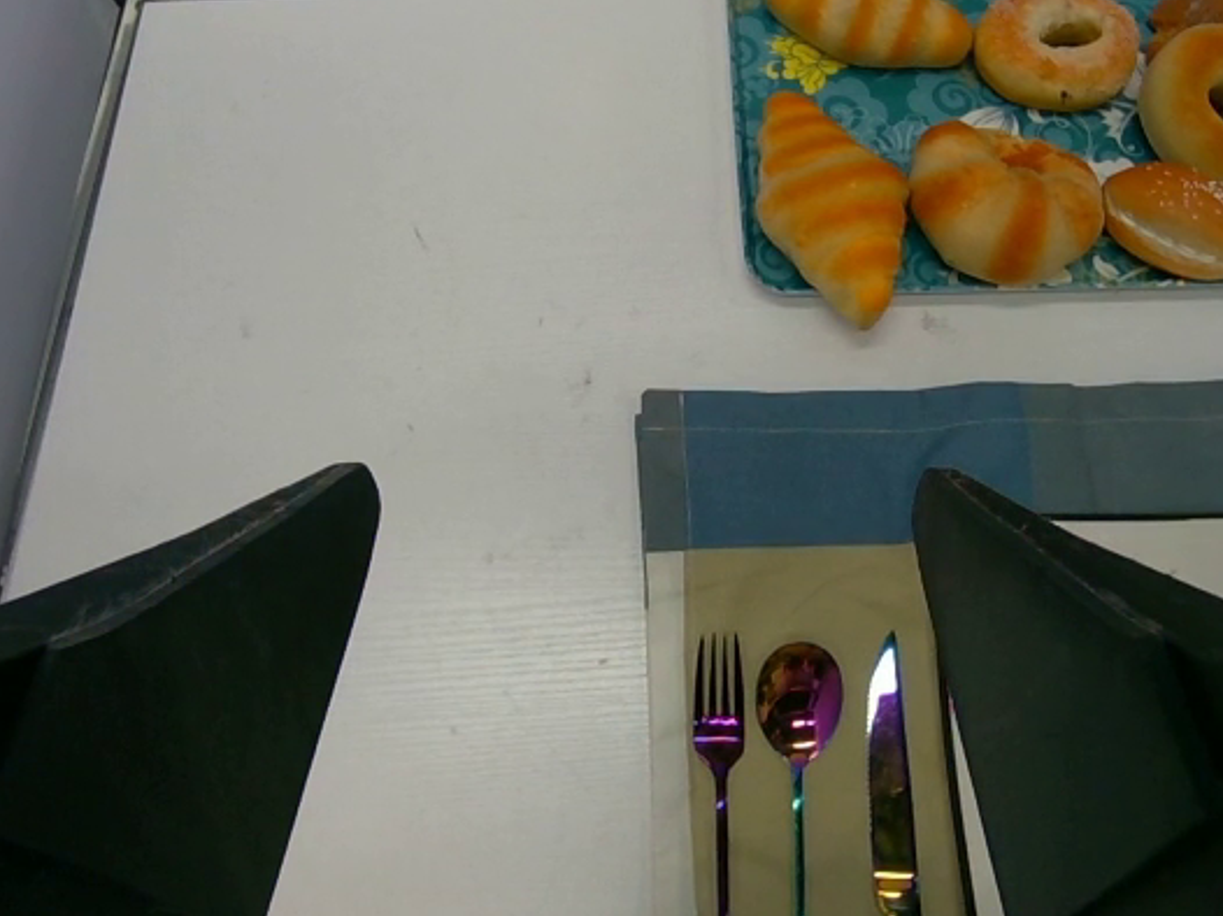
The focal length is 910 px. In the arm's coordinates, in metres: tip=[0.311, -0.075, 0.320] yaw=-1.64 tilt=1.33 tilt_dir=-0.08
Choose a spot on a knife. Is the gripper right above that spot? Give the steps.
Knife: pixel (891, 814)
Spot straight below the gripper: (655, 700)
Gap right in the picture ≈ 0.106 m
Gap up in the picture ≈ -0.049 m
Picture right, in the arm's axes = (cos(yaw), sin(yaw)) = (cos(-1.64), sin(-1.64)) = (-0.069, -0.998)
Picture up, in the arm's axes = (-sin(yaw), cos(yaw)) = (0.998, -0.069)
Move = gap right × picture right + gap up × picture up = 0.106 × (-0.069, -0.998) + (-0.049) × (0.998, -0.069) = (-0.056, -0.102) m
New position = tip + move = (0.311, -0.075) + (-0.056, -0.102) = (0.255, -0.177) m
Distance to move = √((-0.056)² + (-0.102)²) = 0.116 m
Lined up (within 0.02 m)? 0.116 ≥ 0.02, so no
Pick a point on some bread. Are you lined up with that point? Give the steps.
Bread: pixel (831, 203)
Spot straight below the gripper: (655, 700)
Gap right in the picture ≈ 0.088 m
Gap up in the picture ≈ 0.240 m
Picture right, in the arm's axes = (cos(yaw), sin(yaw)) = (cos(-1.64), sin(-1.64)) = (-0.069, -0.998)
Picture up, in the arm's axes = (-sin(yaw), cos(yaw)) = (0.998, -0.069)
Move = gap right × picture right + gap up × picture up = 0.088 × (-0.069, -0.998) + 0.240 × (0.998, -0.069) = (0.233, -0.104) m
New position = tip + move = (0.311, -0.075) + (0.233, -0.104) = (0.544, -0.179) m
Distance to move = √(0.233² + (-0.104)²) = 0.255 m
Lined up (within 0.02 m)? 0.255 ≥ 0.02, so no
